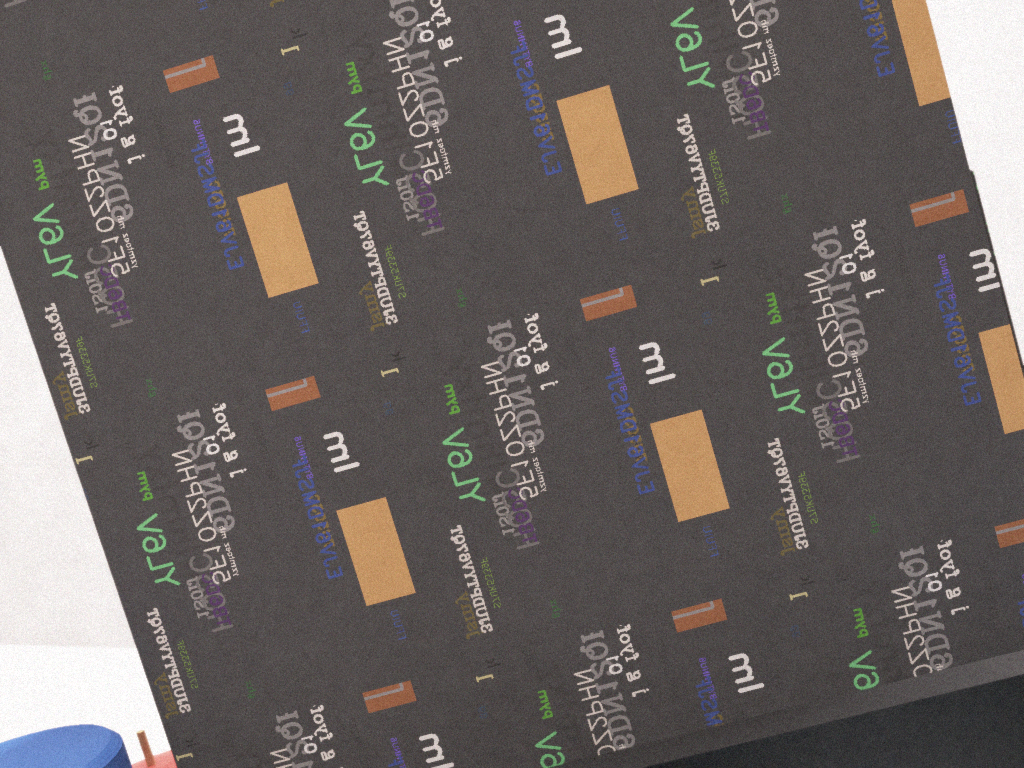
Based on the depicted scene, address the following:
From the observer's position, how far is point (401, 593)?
360 millimetres

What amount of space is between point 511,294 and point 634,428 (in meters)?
0.037

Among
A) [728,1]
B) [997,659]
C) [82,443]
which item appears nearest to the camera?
[997,659]

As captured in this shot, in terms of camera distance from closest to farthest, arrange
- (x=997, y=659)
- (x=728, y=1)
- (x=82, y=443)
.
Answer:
(x=997, y=659)
(x=728, y=1)
(x=82, y=443)

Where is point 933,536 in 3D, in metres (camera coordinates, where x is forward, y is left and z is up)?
(0.349, -0.087, -0.031)

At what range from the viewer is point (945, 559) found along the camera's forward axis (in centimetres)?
35.0

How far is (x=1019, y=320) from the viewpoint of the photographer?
3.209 m

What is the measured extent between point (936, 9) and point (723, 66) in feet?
9.696

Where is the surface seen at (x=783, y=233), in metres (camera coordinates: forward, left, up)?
(0.342, -0.055, 0.030)

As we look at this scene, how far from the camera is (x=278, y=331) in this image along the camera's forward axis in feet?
1.157

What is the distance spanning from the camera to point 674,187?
342mm

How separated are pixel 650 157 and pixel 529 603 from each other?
0.096 metres

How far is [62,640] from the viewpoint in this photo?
326.0cm

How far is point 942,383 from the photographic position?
13.54 inches

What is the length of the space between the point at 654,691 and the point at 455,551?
0.169 ft

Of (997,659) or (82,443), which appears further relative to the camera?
(82,443)

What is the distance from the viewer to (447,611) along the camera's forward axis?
1.180 ft

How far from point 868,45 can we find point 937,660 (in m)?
0.127

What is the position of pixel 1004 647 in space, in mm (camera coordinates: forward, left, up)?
(352, -102, -54)

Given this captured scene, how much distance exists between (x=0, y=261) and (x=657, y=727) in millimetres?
2984

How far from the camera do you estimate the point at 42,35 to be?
347 millimetres

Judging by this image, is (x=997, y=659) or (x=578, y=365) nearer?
(x=997, y=659)

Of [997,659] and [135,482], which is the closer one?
[997,659]
